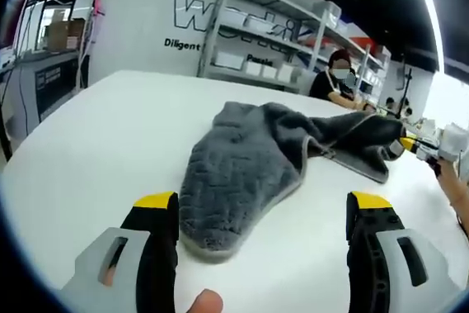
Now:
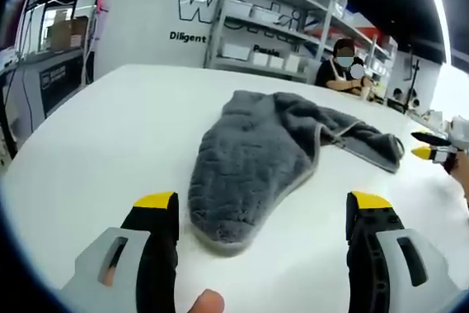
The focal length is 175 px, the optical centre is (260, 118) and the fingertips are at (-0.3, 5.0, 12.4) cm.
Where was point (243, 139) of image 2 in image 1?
[232, 152]
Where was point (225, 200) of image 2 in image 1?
[213, 210]
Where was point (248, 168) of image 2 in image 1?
[236, 180]
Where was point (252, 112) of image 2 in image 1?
[242, 124]
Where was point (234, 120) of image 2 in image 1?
[224, 132]
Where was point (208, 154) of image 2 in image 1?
[198, 166]
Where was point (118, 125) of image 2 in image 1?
[112, 132]
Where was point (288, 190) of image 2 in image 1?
[275, 201]
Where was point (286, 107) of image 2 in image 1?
[276, 118]
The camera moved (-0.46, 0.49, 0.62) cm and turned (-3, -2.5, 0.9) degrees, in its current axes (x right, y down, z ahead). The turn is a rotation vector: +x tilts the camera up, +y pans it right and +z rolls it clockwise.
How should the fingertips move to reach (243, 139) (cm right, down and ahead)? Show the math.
Match in image 1: (232, 152)
Lens distortion: small
With the camera's turn undone = (232, 152) rotated by (3, 2.5, -0.9) degrees = (240, 143)
Disparity in y = 143 - 139 = 4 px, too small to triangulate
Estimated depth ~ 21.8 cm
Right of the camera = (x - centre x) * depth / focal length = (243 - 260) * 21.8 / 175 = -2.1 cm
Down from the camera = (y - centre y) * depth / focal length = (139 - 118) * 21.8 / 175 = 2.6 cm
From the fingertips = (right, down, depth) - fingertips = (-2.1, 2.6, 21.8) - (-0.3, 5.0, 12.4) = (-1.8, -2.4, 9.4) cm
Between the fingers? no
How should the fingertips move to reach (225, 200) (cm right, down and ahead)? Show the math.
Match in image 1: (213, 210)
Lens distortion: too large to triangulate
Estimated depth ~ 12.6 cm
Right of the camera ~ -2.8 cm
Down from the camera ~ 6.5 cm
From the fingertips = (right, down, depth) - fingertips = (-2.8, 6.5, 12.6) - (-0.3, 5.0, 12.4) = (-2.5, 1.5, 0.2) cm
Between the fingers? maybe
